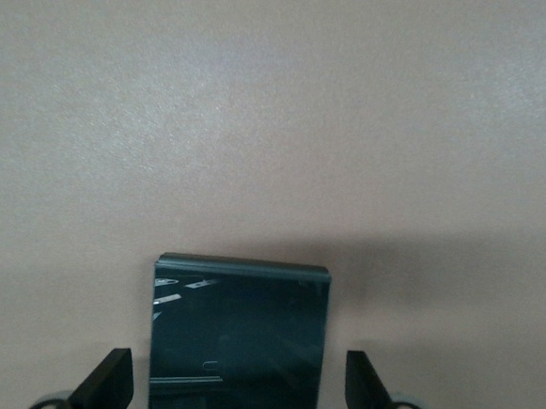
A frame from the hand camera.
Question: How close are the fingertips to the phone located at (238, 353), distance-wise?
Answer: Around 1.3 cm

